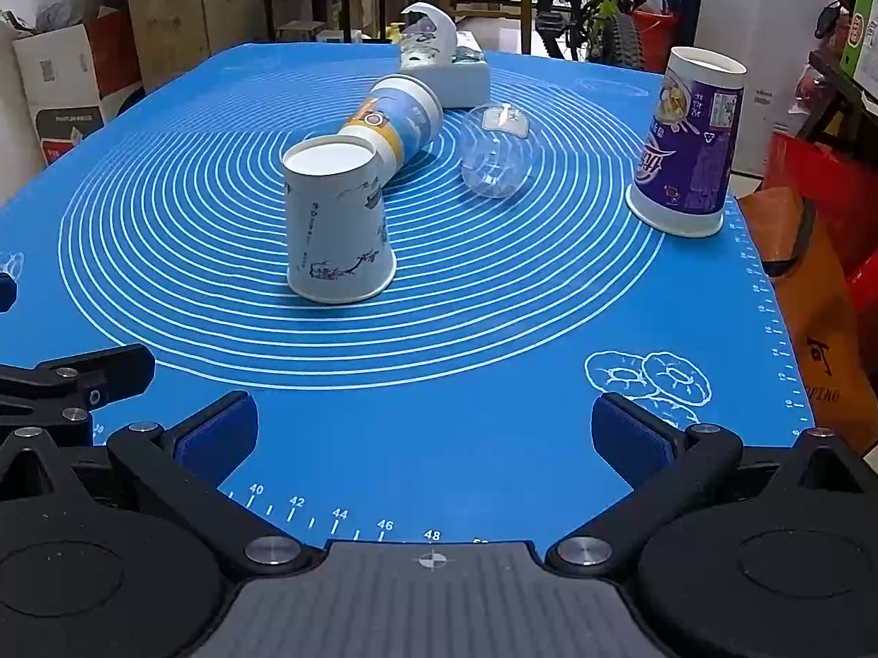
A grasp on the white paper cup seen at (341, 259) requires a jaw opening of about 54 millimeters.
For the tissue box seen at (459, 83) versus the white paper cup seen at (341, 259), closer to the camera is the white paper cup.
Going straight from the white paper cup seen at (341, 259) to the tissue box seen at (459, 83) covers 296 millimeters.
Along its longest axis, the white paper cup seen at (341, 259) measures 95 millimeters.
